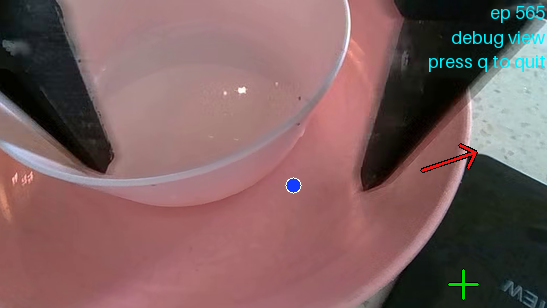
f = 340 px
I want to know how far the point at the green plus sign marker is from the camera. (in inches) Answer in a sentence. The point at the green plus sign marker sits about 5 inches away.
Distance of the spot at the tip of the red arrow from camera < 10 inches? Yes.
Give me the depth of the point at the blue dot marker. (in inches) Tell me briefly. Roughly 5 inches from the viewpoint.
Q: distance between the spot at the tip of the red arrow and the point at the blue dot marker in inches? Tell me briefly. Estimated: 3 inches.
